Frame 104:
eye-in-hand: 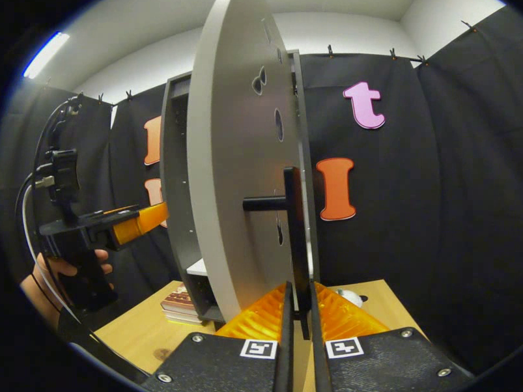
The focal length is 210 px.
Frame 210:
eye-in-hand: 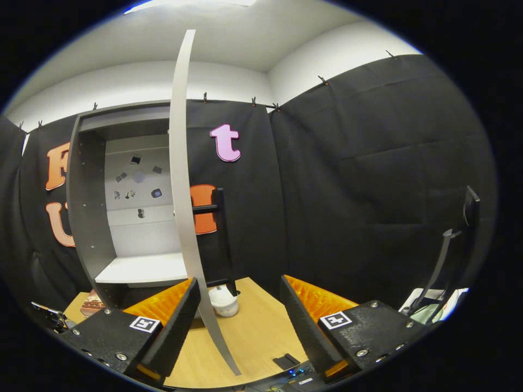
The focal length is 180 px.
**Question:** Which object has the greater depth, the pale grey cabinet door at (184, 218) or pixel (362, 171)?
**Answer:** Pixel (362, 171)

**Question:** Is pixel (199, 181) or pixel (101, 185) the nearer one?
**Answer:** Pixel (101, 185)

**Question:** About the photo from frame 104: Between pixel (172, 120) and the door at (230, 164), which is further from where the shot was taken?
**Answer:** Pixel (172, 120)

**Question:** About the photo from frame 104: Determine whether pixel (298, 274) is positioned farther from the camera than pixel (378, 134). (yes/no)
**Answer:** No

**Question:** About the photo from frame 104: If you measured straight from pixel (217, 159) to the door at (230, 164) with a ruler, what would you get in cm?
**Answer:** Around 1.6 cm

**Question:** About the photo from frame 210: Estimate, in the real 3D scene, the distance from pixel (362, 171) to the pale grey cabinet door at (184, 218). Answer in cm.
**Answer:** Around 93.3 cm

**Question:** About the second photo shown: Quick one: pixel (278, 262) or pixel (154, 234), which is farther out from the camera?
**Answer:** Pixel (278, 262)

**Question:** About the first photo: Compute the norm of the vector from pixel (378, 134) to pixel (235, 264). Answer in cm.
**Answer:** Around 87.3 cm

